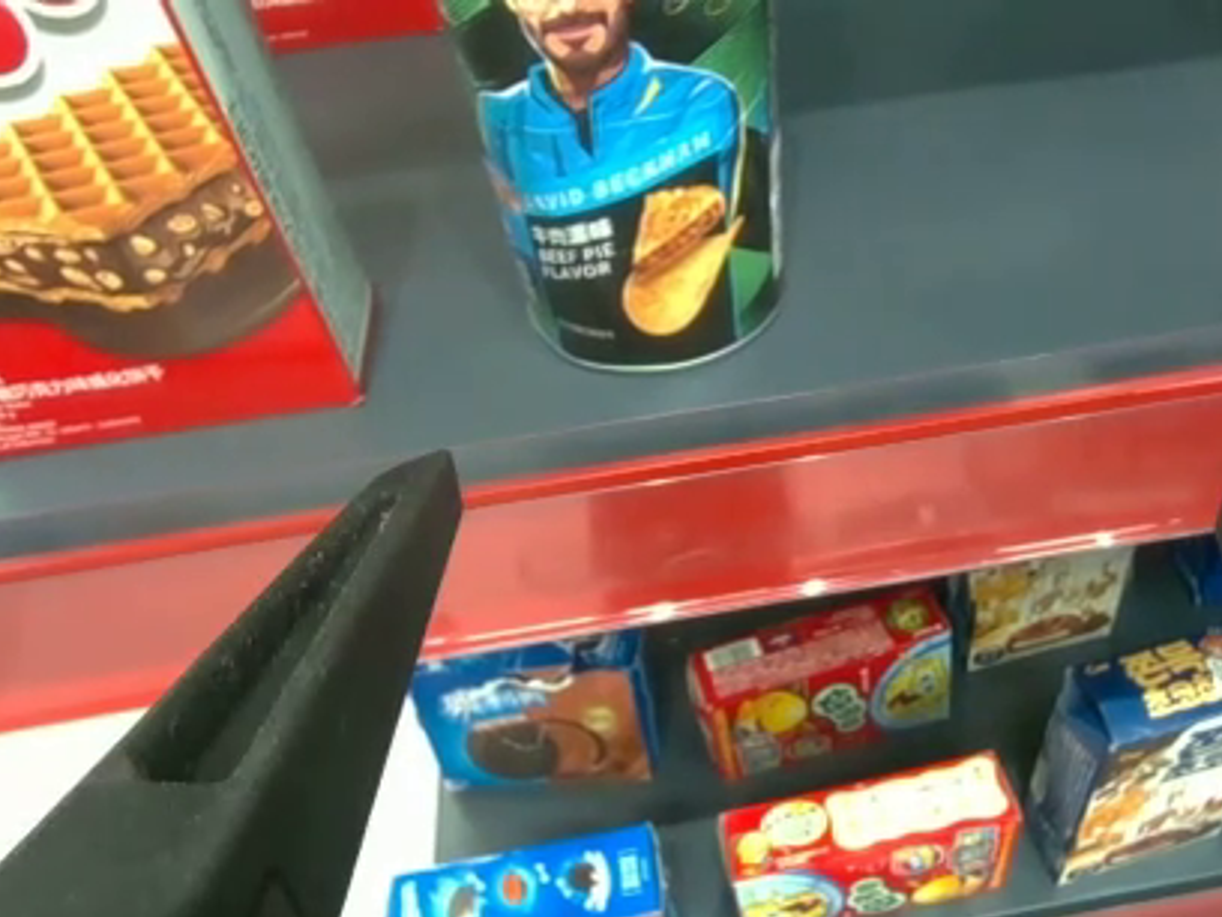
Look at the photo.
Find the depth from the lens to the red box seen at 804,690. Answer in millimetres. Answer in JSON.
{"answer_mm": 533}
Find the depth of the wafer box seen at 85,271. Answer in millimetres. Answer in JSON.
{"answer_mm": 192}
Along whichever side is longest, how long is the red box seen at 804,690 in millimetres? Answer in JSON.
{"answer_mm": 143}
